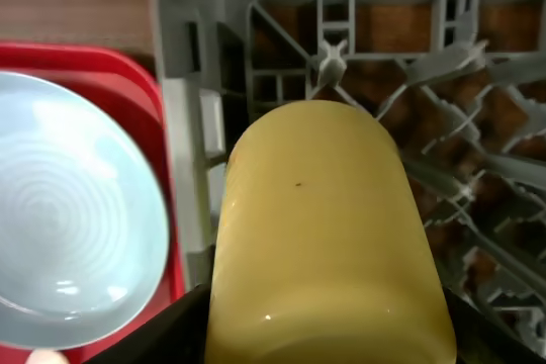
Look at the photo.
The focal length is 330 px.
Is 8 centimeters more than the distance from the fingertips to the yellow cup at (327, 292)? Yes.
